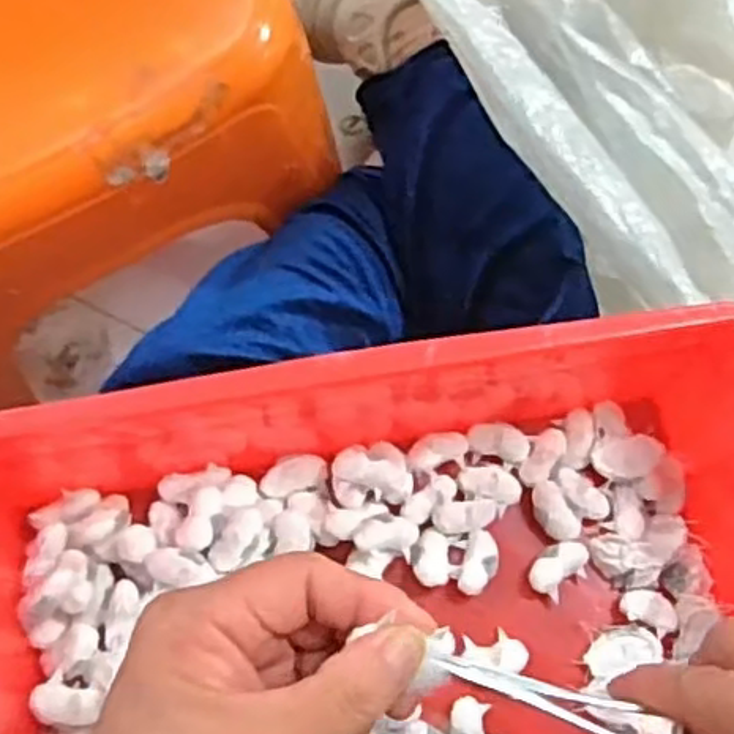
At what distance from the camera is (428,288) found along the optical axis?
2.057 feet

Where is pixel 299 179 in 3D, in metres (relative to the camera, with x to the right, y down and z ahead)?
(-0.043, -0.125, 0.662)

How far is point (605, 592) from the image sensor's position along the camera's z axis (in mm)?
458

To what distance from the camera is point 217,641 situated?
27.1cm

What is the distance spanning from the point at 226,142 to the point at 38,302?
0.151 m

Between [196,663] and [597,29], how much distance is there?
0.517 metres

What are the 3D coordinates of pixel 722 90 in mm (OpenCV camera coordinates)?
(260, -200, 683)

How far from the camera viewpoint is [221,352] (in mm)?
521

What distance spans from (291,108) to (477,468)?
0.847 feet

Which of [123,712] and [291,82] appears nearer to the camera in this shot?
[123,712]

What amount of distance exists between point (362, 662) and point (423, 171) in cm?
46.1

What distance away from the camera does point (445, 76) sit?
0.687 m

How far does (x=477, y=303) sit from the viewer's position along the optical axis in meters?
0.611

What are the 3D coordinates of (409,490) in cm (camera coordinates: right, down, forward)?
(2.2, 6.2, 46.4)

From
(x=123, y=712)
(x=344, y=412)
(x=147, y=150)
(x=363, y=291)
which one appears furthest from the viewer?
(x=363, y=291)

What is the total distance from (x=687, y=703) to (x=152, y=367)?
1.086ft

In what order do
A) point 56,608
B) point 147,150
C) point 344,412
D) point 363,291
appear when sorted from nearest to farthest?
point 56,608 → point 344,412 → point 147,150 → point 363,291

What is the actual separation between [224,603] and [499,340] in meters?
0.189

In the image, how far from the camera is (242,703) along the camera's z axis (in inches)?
10.06

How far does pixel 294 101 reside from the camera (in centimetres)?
59.2

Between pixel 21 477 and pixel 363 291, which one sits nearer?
pixel 21 477

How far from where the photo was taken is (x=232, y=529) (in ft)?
1.438
